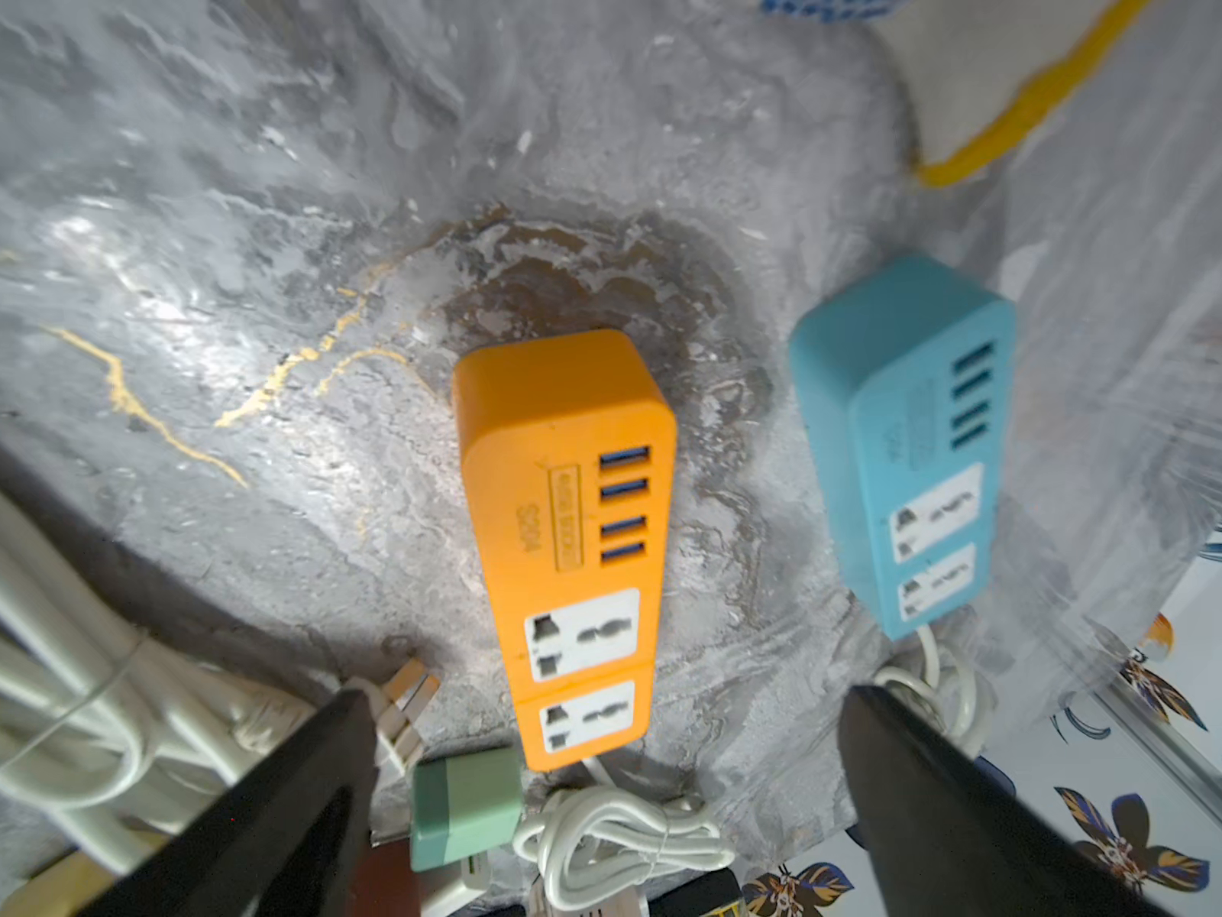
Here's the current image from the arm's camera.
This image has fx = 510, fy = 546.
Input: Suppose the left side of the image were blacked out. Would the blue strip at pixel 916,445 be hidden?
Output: no
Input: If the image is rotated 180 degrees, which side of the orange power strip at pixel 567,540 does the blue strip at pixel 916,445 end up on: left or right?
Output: left
